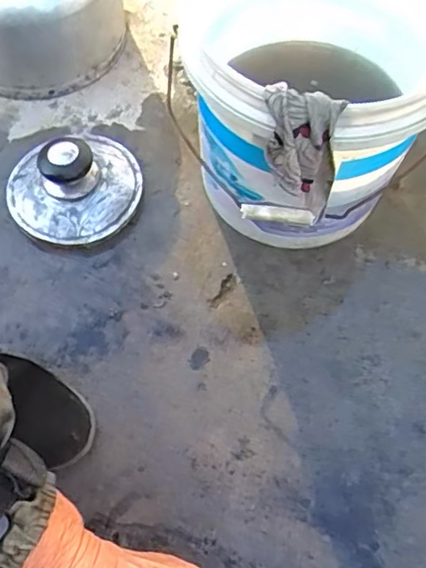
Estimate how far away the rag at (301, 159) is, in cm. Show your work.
Edges: (343, 99), (316, 219)
True size ~ 8.9 cm
Apparent size = sqrt((343 - 316)**2 + (219 - 99)**2) = 123 px
Focal length ~ 570 px
Depth = focal length * true size / apparent size = 570 * 8.9 / 123 = 41.2 cm
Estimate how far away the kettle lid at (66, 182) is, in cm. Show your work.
Edges: (5, 189), (143, 189)
True size ~ 13.8 cm
Apparent size = 143 - 5 = 138 px
Depth = focal length * true size / apparent size = 570 * 13.8 / 138 = 57.0 cm
